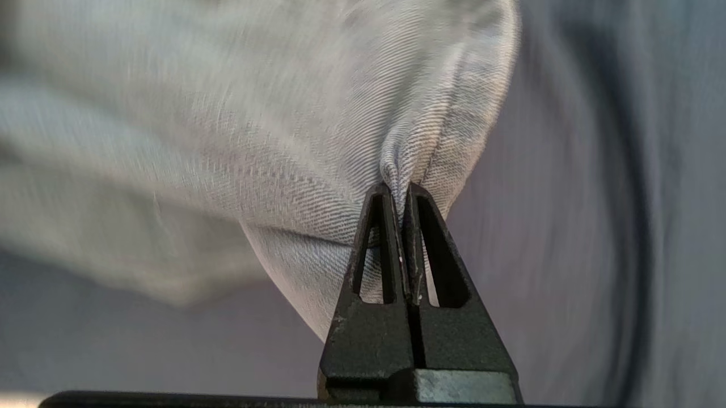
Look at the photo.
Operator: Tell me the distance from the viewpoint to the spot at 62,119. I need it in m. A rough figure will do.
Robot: 0.17 m
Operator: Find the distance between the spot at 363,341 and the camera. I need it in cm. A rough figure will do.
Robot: 7 cm
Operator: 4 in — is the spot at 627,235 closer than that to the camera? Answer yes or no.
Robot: no
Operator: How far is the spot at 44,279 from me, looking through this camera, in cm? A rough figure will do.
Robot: 20 cm
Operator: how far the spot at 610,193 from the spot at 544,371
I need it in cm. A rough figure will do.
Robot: 11 cm
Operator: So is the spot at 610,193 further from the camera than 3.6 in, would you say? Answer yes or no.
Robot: yes
